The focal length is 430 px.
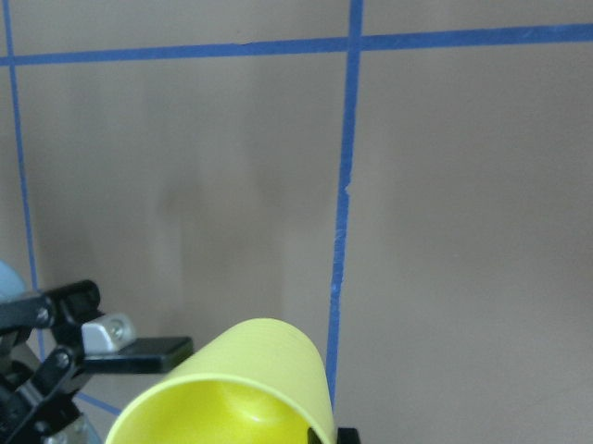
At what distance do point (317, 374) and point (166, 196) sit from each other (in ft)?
0.964

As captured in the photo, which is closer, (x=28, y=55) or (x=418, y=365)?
(x=418, y=365)

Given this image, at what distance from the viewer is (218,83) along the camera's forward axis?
36.0 cm

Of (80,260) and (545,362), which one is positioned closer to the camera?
(545,362)

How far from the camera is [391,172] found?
311 millimetres

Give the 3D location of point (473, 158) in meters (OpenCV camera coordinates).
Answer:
(0.118, -0.041, 0.285)

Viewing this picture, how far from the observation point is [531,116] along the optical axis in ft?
0.873

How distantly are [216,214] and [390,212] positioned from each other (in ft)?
0.520

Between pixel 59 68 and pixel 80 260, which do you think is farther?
pixel 80 260

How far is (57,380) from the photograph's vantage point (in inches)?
6.94

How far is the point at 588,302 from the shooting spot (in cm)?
27.2

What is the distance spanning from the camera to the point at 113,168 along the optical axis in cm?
43.3

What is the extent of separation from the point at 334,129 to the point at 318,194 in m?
0.052

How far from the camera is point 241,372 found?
13.3 centimetres

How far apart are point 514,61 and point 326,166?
0.467ft

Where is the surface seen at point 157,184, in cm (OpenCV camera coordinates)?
(-13.4, -3.5, 41.1)

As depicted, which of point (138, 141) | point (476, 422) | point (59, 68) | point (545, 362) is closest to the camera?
point (545, 362)

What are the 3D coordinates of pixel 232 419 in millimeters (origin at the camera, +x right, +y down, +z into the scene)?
(-29, 89, 191)

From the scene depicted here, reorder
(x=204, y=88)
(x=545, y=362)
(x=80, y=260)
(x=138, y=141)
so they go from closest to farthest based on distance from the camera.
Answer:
(x=545, y=362) → (x=204, y=88) → (x=138, y=141) → (x=80, y=260)

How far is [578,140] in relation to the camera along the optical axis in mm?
258

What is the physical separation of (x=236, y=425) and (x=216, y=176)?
234 mm

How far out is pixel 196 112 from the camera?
375 millimetres

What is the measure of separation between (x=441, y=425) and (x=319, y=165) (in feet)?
0.737
